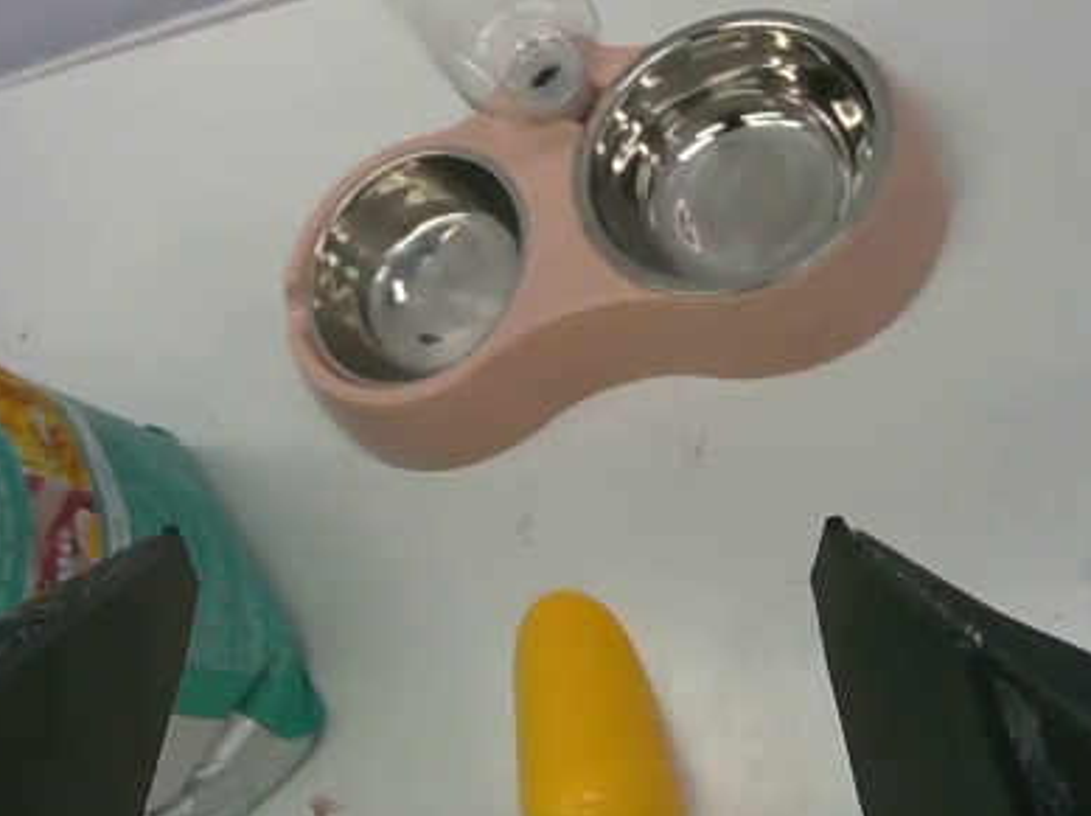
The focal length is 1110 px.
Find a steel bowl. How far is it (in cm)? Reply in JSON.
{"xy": [736, 150], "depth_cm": 47.8}
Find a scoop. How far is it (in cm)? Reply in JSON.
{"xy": [604, 814], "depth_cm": 39.4}
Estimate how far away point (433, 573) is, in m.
0.495
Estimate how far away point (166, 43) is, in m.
0.700
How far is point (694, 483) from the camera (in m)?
0.460
